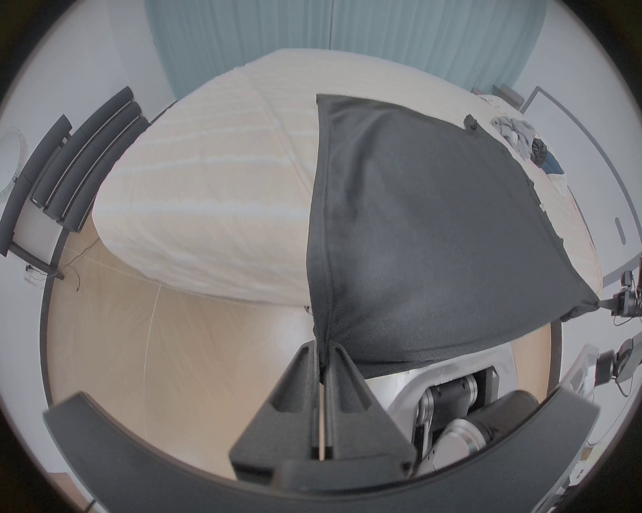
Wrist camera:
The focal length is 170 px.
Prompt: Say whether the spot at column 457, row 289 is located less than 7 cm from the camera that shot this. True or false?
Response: false

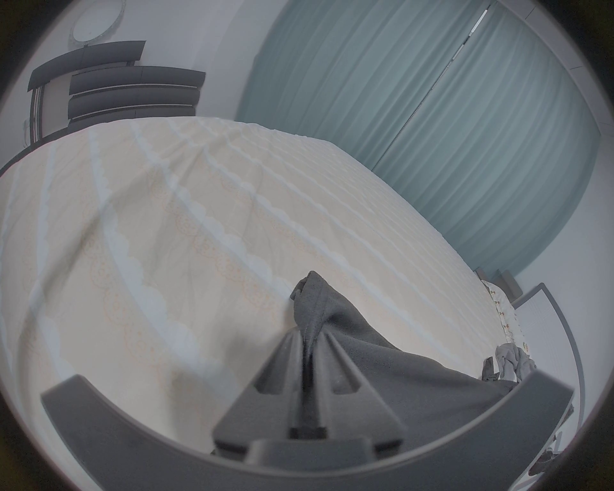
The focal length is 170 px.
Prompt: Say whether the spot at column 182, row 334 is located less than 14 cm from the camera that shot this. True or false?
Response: true

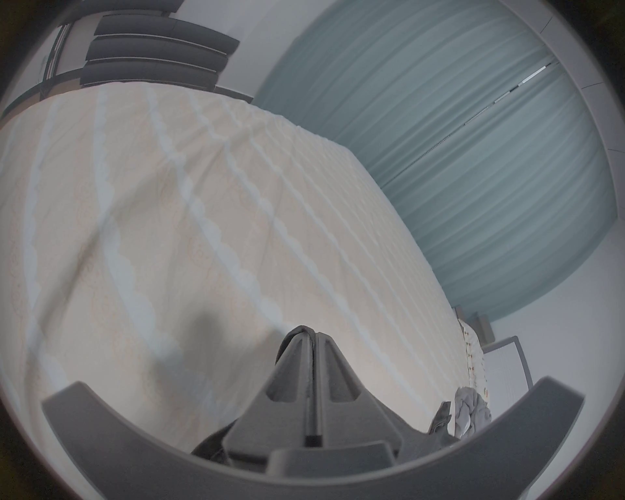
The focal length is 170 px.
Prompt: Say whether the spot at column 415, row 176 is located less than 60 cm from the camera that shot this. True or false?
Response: false

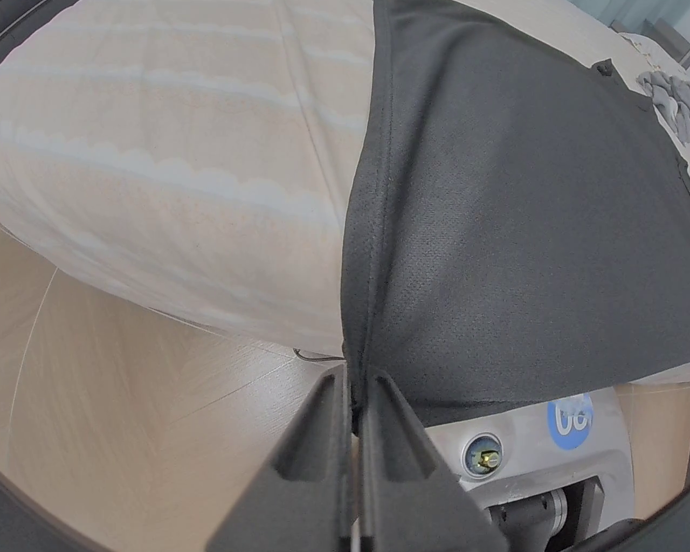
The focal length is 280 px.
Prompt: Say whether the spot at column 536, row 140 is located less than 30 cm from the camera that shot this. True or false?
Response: true

